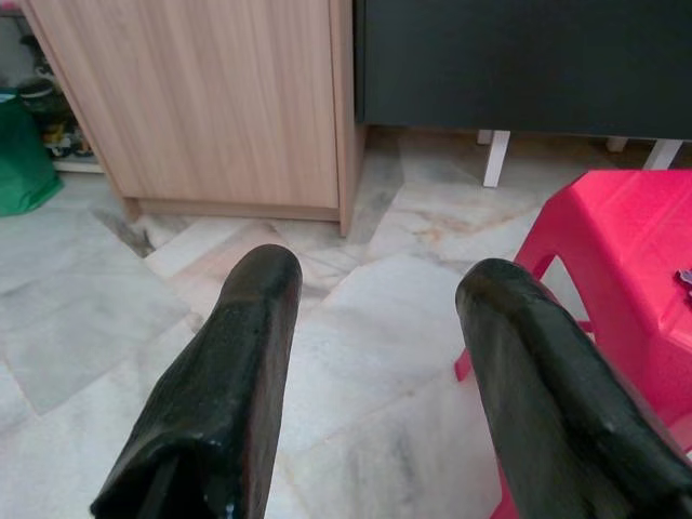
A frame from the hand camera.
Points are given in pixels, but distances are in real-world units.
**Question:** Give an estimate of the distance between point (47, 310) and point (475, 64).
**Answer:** 41.0 in.

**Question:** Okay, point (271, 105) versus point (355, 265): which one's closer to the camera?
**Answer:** Point (271, 105).

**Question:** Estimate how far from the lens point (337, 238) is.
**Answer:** 42.3 in.

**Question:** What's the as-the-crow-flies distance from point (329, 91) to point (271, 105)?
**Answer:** 4.7 in.

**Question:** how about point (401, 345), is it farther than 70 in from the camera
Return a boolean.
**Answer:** False

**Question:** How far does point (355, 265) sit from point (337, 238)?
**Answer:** 4.0 in.

